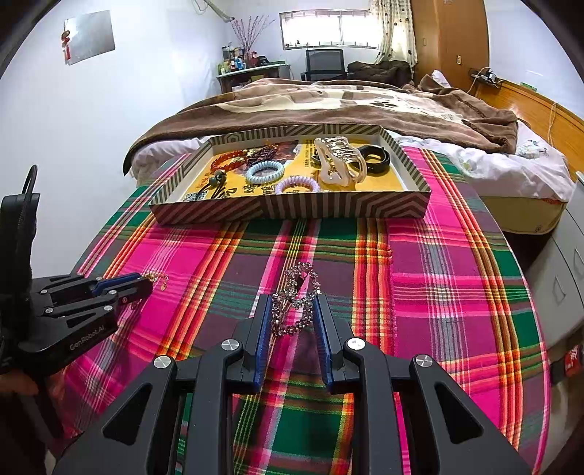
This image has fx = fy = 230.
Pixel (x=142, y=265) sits 21.1 cm from the camera.
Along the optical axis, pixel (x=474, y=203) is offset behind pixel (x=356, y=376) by 16.0 cm.
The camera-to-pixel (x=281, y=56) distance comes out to 197.0 cm.
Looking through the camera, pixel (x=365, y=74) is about 169.0 cm away.
